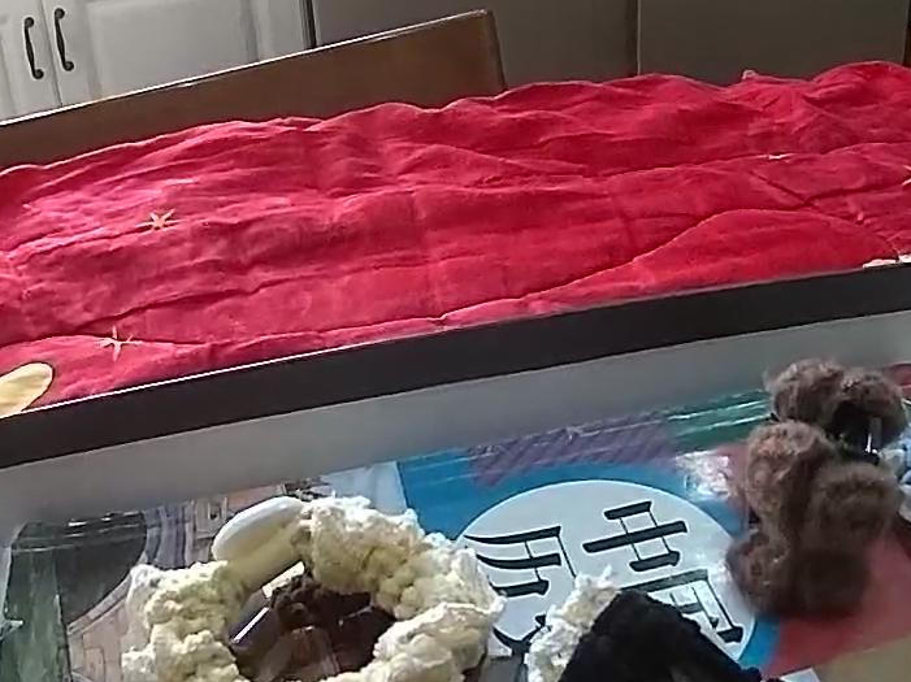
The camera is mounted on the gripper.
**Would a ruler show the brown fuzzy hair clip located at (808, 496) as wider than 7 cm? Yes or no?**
No.

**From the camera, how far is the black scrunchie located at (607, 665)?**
14.1 cm.

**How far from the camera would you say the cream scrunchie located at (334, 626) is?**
18.1 cm.

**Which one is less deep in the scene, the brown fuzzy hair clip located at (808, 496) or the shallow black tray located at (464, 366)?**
The brown fuzzy hair clip.

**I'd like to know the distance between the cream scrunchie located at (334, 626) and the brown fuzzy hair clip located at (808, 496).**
9.7 cm.

